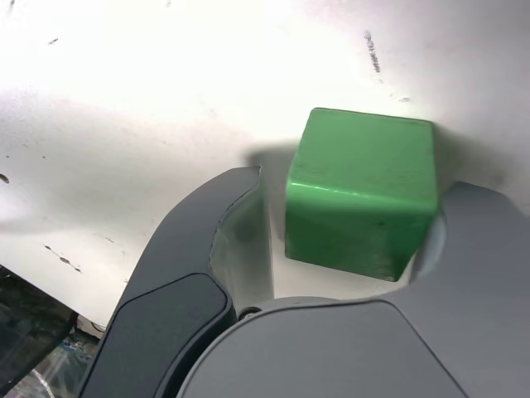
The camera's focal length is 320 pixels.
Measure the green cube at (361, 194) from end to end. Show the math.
True size ≈ 5.3 cm
Edges: (352, 272), (372, 114)
Size in the image = √((372 − 352)² + (272 − 114)²) = 159 px
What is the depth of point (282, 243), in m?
0.185
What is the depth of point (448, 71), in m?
0.094
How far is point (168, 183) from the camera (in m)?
0.174
